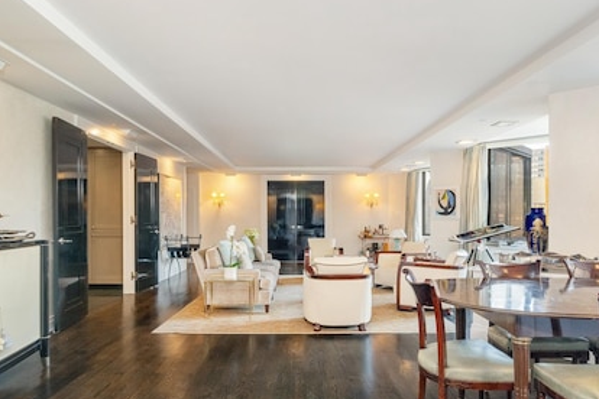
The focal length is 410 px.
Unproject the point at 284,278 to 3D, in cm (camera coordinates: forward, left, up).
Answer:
(883, 34, -174)

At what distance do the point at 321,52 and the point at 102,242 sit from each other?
5896 mm

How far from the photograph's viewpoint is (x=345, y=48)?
3.63 m

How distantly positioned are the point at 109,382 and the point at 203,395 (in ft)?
2.75

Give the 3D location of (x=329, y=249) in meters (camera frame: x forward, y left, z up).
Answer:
(8.89, -0.64, -1.11)

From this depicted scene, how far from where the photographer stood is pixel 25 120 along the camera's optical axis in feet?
14.3

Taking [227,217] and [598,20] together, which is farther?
[227,217]

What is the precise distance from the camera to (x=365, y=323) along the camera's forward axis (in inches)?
186

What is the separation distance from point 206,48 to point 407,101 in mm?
2794

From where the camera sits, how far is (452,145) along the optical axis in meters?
7.66

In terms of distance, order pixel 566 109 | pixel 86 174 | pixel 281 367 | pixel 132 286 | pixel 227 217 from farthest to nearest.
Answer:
pixel 227 217
pixel 132 286
pixel 86 174
pixel 566 109
pixel 281 367

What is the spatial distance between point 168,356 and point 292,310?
222cm

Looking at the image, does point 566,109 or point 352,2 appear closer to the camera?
point 352,2

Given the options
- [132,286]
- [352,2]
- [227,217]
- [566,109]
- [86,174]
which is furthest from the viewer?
[227,217]

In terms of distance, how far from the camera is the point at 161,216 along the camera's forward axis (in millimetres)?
8645

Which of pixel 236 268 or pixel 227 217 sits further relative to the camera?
pixel 227 217

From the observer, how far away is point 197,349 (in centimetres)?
401

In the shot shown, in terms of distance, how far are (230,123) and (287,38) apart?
3230 millimetres

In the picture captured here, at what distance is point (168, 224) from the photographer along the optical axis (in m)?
9.26

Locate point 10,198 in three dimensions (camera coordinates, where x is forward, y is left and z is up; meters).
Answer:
(4.11, 2.92, 0.00)

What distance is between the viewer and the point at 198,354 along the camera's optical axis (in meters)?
3.83

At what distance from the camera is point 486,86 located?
467 cm

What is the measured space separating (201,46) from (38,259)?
7.71ft
